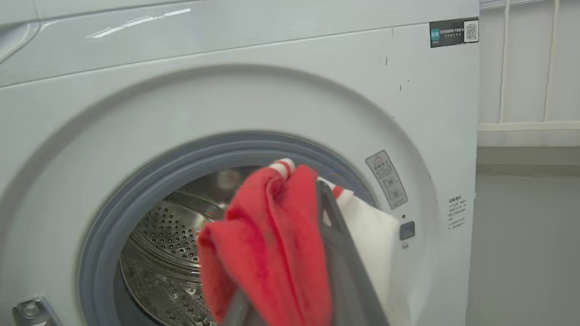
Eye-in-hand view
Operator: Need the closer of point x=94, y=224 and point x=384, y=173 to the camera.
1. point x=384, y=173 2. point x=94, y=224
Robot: 2. point x=94, y=224
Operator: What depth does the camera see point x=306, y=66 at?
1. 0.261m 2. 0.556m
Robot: 1. 0.261m
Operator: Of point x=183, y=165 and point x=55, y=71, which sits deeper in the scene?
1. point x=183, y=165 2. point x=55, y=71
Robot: 1. point x=183, y=165
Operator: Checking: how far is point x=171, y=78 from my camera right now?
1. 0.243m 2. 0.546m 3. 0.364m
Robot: 1. 0.243m
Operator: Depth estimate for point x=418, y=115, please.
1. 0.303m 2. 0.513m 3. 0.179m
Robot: 1. 0.303m
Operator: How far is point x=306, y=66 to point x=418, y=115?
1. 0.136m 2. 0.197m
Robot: 1. 0.136m
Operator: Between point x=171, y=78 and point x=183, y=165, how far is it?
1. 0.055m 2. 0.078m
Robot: 2. 0.078m
